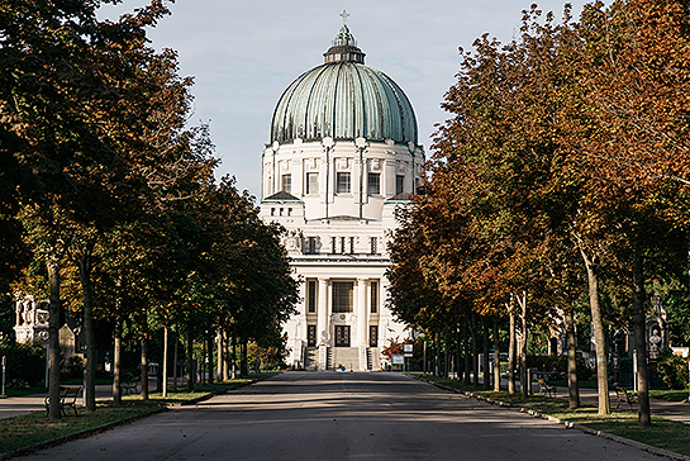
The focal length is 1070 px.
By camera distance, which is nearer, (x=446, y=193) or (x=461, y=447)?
(x=461, y=447)

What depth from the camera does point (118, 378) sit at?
121 feet

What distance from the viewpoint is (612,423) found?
28.5m

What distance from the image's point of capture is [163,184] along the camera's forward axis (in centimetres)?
3056

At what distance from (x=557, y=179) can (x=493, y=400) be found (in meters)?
20.0

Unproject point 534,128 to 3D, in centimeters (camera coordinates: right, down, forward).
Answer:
(502, -270, 2824)

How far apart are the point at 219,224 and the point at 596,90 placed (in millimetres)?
20312

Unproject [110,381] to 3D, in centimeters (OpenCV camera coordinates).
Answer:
(-1448, 935, 6630)

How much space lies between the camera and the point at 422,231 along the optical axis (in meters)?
50.3

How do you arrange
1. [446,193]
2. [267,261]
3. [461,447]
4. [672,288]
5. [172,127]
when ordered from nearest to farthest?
[461,447], [172,127], [446,193], [672,288], [267,261]

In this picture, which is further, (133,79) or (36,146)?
(133,79)

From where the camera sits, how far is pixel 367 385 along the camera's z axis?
2706 inches

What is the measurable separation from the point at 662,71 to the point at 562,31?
11542 millimetres

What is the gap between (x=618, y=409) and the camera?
34795mm

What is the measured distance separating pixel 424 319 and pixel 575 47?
3681cm

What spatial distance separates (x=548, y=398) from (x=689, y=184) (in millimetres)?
26077

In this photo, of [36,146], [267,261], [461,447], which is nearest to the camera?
[36,146]

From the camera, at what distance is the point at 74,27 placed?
20849 mm

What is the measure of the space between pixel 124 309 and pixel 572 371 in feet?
50.0

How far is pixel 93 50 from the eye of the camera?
23.3 meters

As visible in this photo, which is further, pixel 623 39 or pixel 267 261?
pixel 267 261

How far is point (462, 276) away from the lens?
40496 mm

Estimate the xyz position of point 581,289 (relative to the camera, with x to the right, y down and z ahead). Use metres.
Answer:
(8.50, 2.11, 38.38)
